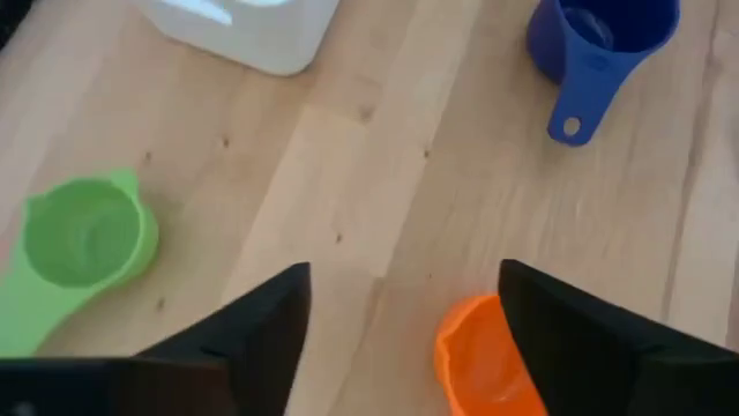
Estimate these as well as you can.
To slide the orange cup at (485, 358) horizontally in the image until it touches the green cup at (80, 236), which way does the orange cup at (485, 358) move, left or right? left
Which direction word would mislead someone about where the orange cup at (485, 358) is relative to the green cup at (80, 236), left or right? left
